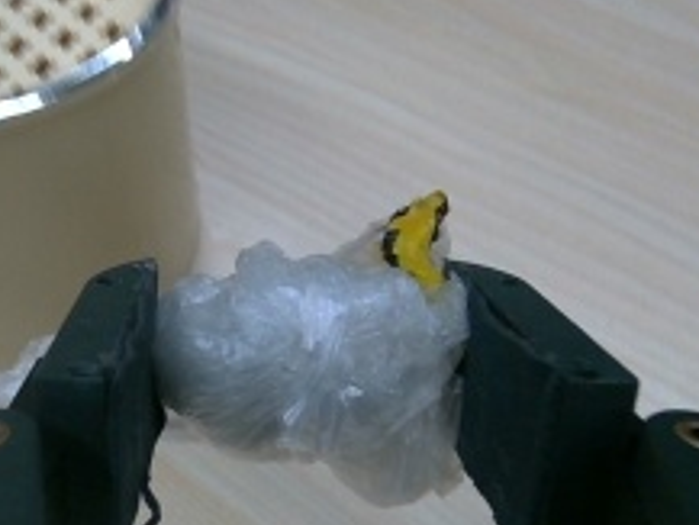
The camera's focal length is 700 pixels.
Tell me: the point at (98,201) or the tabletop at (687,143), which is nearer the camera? the point at (98,201)
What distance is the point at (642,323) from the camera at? 267 mm
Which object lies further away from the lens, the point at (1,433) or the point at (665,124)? the point at (665,124)
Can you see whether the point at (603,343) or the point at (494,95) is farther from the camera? the point at (494,95)
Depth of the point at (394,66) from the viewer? 325 mm
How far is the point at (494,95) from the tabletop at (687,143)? 80 mm
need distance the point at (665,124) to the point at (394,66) 116 mm
